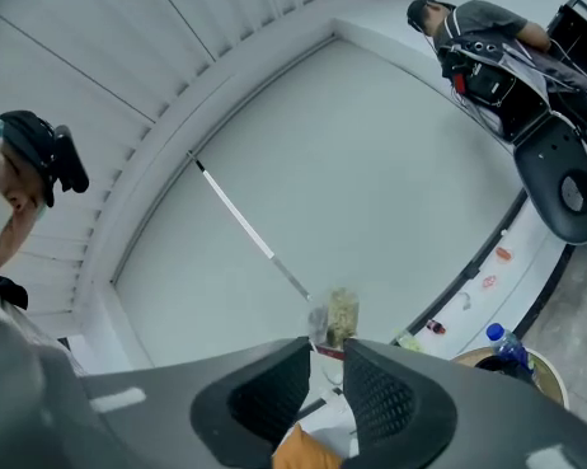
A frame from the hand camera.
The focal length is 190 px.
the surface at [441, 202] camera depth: 0.95 m
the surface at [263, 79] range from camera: 1.46 m
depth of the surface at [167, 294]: 1.49 m
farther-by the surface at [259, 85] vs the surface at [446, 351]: 0.82 m
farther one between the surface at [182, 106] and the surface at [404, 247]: the surface at [182, 106]
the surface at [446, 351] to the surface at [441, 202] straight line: 0.85 m
